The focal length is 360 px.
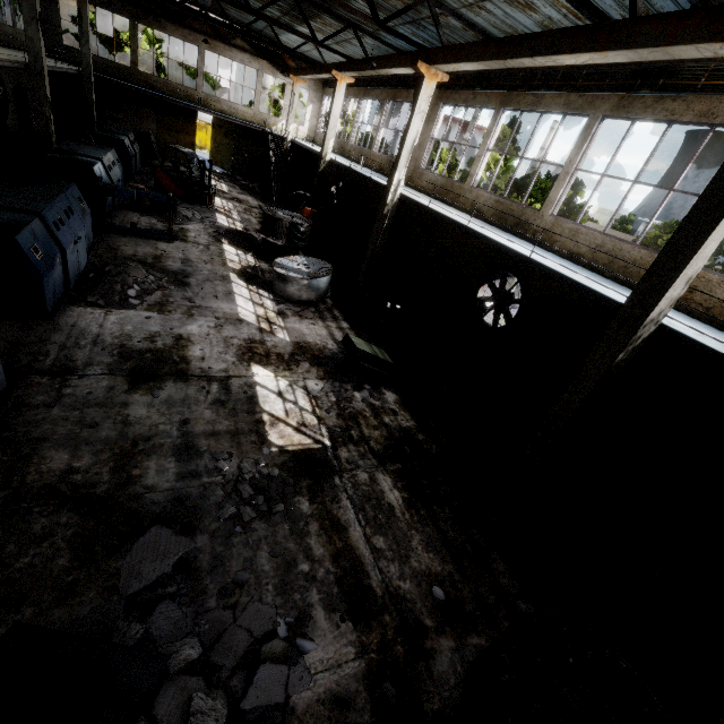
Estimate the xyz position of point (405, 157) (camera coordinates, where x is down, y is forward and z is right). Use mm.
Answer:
(-7271, 12891, 1551)

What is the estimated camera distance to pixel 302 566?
5.08 metres

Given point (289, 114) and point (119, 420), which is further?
point (289, 114)

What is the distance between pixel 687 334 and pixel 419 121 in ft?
34.8

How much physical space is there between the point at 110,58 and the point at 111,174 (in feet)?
68.3

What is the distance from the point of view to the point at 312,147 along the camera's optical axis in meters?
24.3

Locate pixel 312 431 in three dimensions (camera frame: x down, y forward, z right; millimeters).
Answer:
(1423, 7402, -1006)

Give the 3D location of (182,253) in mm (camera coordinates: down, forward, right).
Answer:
(-3931, 13172, -6524)

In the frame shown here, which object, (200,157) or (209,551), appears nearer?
(209,551)

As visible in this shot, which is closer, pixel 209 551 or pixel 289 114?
pixel 209 551

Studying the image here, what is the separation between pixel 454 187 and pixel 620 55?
8404 mm

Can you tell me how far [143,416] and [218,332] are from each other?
352 centimetres

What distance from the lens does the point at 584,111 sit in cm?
1012

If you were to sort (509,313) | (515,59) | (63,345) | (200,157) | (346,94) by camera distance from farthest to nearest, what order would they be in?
(200,157), (346,94), (509,313), (515,59), (63,345)

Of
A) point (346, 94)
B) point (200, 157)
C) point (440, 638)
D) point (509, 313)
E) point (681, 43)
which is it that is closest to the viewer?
point (440, 638)

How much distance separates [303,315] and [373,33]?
14.8 meters

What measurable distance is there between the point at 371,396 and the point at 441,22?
13.8m

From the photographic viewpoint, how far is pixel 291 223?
1458 centimetres

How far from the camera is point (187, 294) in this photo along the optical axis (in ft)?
35.1

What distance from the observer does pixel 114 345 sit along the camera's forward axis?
7.86 m

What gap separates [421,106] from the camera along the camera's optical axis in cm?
1213

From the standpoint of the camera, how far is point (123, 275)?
9867mm

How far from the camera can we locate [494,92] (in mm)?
13062
